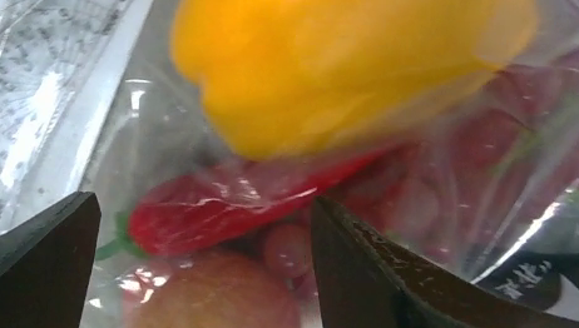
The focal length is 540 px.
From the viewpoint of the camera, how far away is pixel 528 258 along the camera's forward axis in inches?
8.29

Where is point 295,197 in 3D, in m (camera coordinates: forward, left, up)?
(0.169, -0.001, -0.010)

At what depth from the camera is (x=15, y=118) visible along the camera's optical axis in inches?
7.19

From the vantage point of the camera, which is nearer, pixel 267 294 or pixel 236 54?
pixel 236 54

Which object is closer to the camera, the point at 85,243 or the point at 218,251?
the point at 85,243

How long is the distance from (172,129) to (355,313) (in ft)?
0.37

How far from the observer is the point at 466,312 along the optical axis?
0.07 metres

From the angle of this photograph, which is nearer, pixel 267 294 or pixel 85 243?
pixel 85 243

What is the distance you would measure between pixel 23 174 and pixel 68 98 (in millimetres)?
37

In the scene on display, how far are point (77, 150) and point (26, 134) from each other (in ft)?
0.06

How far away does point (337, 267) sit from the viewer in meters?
0.12

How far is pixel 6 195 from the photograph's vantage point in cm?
19.6

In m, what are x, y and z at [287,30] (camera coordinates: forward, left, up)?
(0.118, 0.001, 0.029)

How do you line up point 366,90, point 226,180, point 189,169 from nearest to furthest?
point 366,90
point 226,180
point 189,169

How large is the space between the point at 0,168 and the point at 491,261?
178 mm

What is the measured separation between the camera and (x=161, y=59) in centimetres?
18.1

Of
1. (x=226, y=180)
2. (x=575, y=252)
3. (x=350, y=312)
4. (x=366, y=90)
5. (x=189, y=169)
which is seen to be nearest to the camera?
(x=350, y=312)

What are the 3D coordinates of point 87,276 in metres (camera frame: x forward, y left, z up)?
(0.136, 0.053, -0.029)

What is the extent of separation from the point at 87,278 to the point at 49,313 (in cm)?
3.1

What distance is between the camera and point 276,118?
0.13 meters

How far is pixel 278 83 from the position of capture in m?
0.12

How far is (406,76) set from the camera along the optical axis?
0.13 metres

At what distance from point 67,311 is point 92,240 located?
0.089 ft
